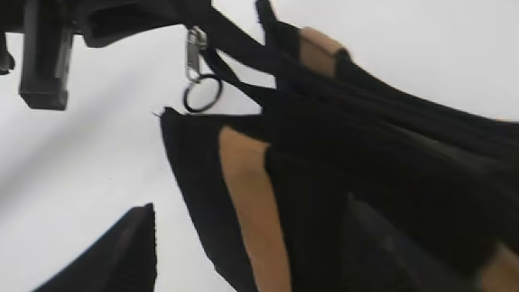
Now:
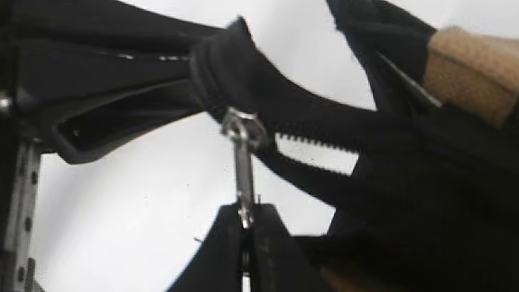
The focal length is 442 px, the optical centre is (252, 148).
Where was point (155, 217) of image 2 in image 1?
[81, 205]
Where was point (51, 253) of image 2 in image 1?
out of view
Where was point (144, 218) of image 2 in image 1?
[71, 205]
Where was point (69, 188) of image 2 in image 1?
[6, 177]
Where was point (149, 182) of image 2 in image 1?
[83, 176]
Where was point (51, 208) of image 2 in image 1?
out of view
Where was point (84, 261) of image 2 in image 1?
[2, 239]
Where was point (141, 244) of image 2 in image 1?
[62, 226]
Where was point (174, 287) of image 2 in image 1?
on the gripper
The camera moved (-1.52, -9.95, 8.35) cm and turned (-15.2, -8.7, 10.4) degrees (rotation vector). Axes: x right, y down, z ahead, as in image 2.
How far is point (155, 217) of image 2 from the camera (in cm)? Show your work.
Same point in image 1: (81, 205)
Lens distortion: small
Corrected for the turn = (81, 205) rotated by (15.2, 8.7, -10.4) degrees = (157, 110)
Disparity in y = 110 - 217 = -107 px
Pixels from centre = 110 - 148 = -38 px
Depth = (focal length × move down - pixels from centre × move ahead) / disparity = (442 × (-9.95) - (-38) × 8.35) / (-107) = (-4397.9 - (-317.3)) / (-107) = -4080.6 / (-107) = 38.1 cm
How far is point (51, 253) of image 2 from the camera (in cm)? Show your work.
Same point in image 1: out of view, so can't triangulate
Depth ≈ 42.7 cm
